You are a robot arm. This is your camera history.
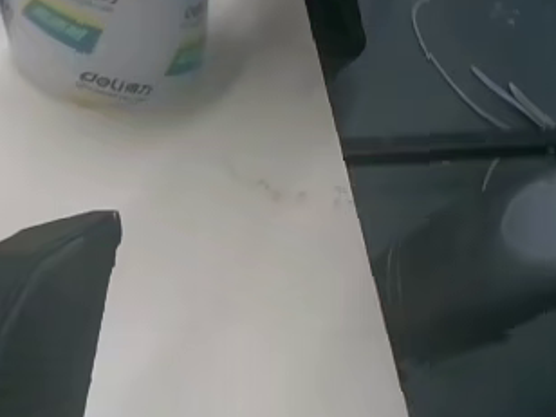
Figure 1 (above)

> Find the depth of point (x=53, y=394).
The depth at point (x=53, y=394) is 7.6 cm.
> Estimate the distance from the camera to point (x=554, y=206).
From the lens, point (x=554, y=206) is about 41.8 cm away.
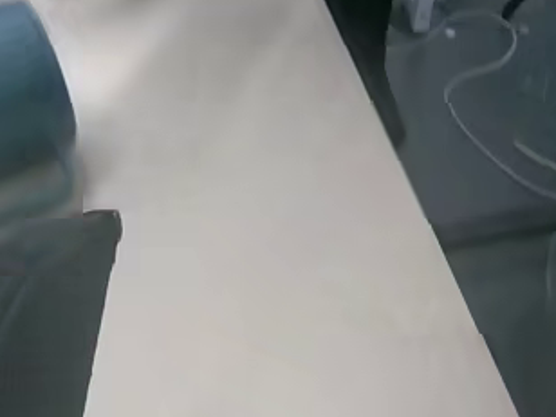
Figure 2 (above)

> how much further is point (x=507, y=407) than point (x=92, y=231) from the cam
The front-to-back separation from point (x=92, y=231) back to point (x=507, y=407) is 14.8 cm.
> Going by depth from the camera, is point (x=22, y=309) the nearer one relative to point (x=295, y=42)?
Yes.
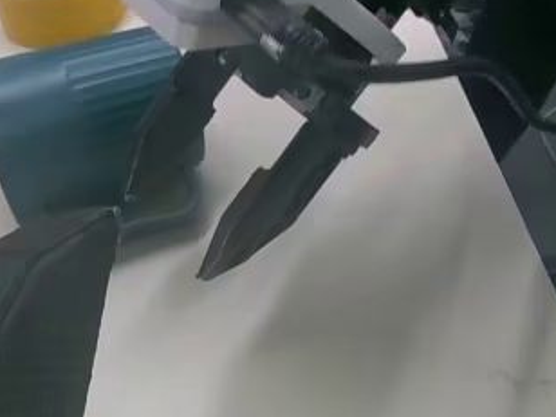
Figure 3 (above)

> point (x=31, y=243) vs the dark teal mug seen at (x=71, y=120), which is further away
Comparing how far point (x=31, y=243) and the dark teal mug seen at (x=71, y=120) are from the camera, the farther is the dark teal mug seen at (x=71, y=120).
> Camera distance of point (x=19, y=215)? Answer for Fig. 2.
As far as I can tell, point (x=19, y=215) is 29.0 cm from the camera.
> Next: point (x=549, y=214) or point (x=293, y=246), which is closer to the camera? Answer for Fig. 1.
Of point (x=549, y=214) and point (x=293, y=246), nearest the camera position is point (x=293, y=246).
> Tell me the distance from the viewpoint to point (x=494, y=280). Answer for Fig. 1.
Seen from the camera, point (x=494, y=280) lies at a depth of 44.0 cm.
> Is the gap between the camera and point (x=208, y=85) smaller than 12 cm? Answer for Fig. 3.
No.
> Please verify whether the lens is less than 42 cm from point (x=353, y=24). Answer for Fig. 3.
Yes.
